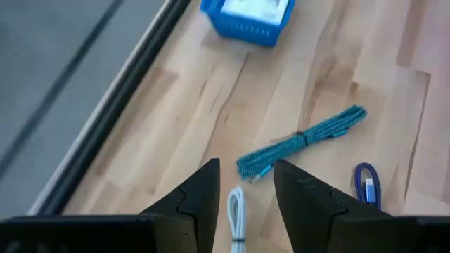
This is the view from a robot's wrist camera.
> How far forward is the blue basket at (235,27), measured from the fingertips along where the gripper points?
25.3 cm.
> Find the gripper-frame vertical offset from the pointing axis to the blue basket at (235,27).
8.1 cm up.
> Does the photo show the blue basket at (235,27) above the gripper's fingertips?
Yes.
